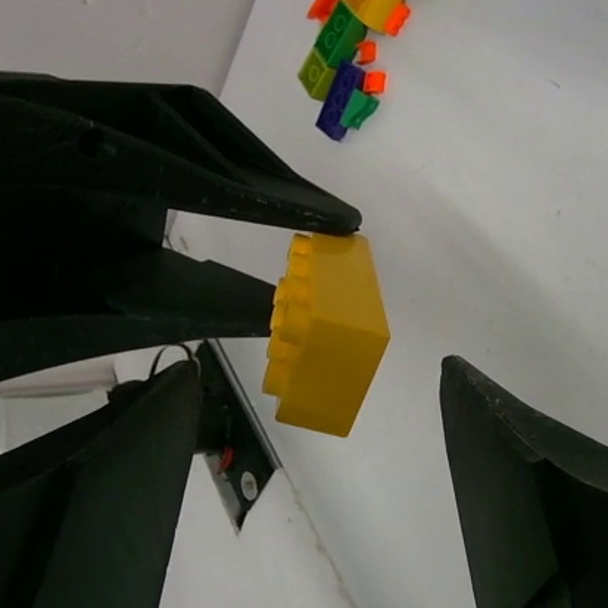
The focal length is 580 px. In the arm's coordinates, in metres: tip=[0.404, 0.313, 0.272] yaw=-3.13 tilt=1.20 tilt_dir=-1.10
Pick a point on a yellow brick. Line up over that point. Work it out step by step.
Yellow brick: pixel (329, 342)
Where the gripper would land: (319, 369)
Gap right in the image ≈ 0.014 m
Gap up in the image ≈ 0.006 m
Image right, in the arm's axes = (cos(yaw), sin(yaw)) = (cos(-3.13), sin(-3.13)) = (-1.000, -0.012)
Image up, in the arm's axes = (-sin(yaw), cos(yaw)) = (0.012, -1.000)
Move = gap right × image right + gap up × image up = 0.014 × (-1.000, -0.012) + 0.006 × (0.012, -1.000) = (-0.014, -0.006) m
Target = tip + move = (0.404, 0.313) + (-0.014, -0.006) = (0.390, 0.307) m
Distance to move = √((-0.014)² + (-0.006)²) = 0.015 m
Already lined up (within 0.02 m)? 0.015 < 0.02, so yes
